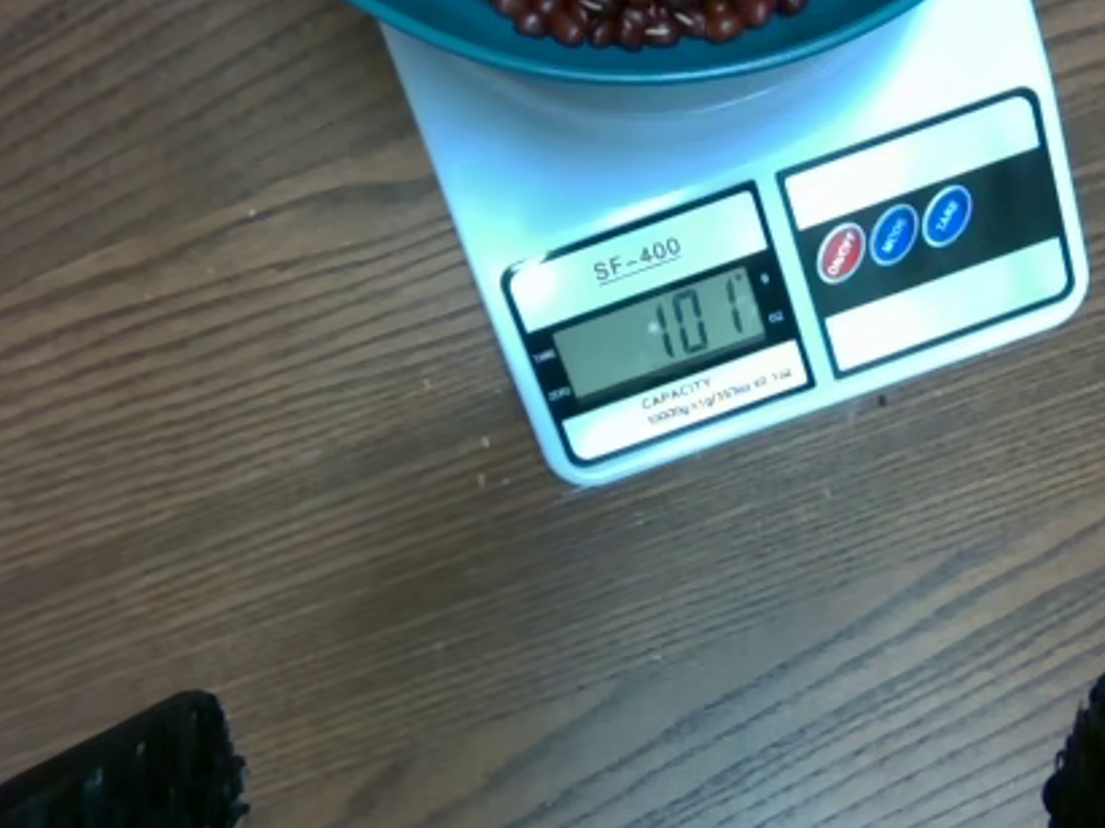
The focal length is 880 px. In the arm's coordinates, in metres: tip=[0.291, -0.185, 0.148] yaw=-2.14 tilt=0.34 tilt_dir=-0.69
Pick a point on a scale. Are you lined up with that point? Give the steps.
Scale: at (759, 240)
Where the gripper would land: (637, 487)
Gap right in the picture: about 0.030 m
Gap up in the picture: about 0.068 m
Picture right, in the arm's axes = (cos(yaw), sin(yaw)) = (cos(-2.14), sin(-2.14)) = (-0.539, -0.842)
Picture up, in the arm's axes = (-sin(yaw), cos(yaw)) = (0.842, -0.539)
Move = gap right * picture right + gap up * picture up = 0.030 * (-0.539, -0.842) + 0.068 * (0.842, -0.539) = (0.041, -0.062) m
Goal = tip + move = (0.291, -0.185) + (0.041, -0.062) = (0.332, -0.247) m
Distance to move = sqrt(0.041^2 + (-0.062)^2) = 0.074 m
Lined up (within 0.02 m)? 0.074 >= 0.02, so no
